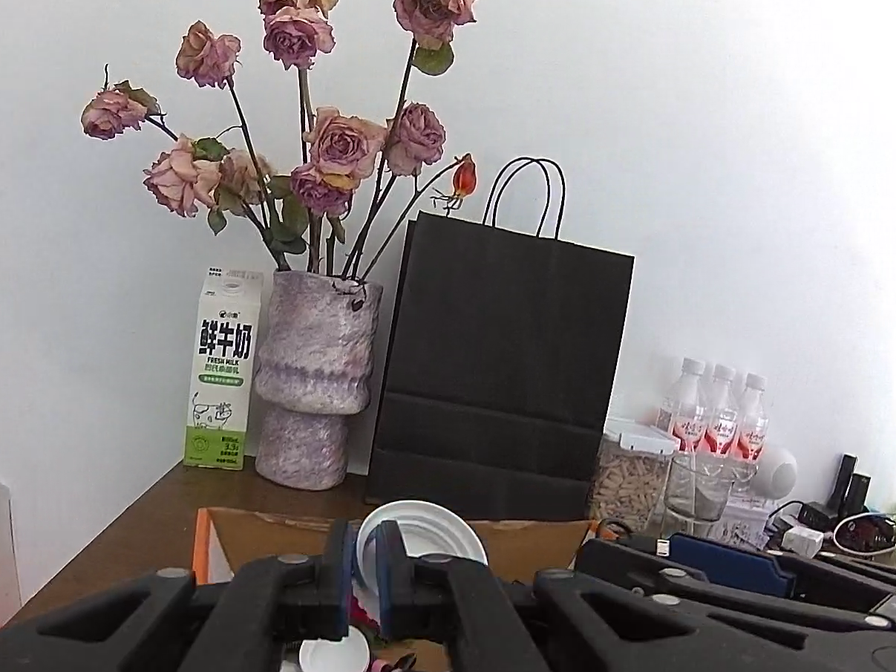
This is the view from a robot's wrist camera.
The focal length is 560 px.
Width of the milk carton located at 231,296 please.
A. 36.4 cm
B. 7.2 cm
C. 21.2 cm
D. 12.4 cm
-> B. 7.2 cm
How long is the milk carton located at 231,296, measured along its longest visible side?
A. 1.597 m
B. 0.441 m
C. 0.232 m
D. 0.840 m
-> C. 0.232 m
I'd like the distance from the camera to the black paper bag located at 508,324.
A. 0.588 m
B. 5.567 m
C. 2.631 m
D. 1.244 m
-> A. 0.588 m
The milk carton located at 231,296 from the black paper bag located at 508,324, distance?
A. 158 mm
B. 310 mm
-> B. 310 mm
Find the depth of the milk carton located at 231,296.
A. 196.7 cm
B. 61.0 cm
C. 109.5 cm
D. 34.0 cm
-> B. 61.0 cm
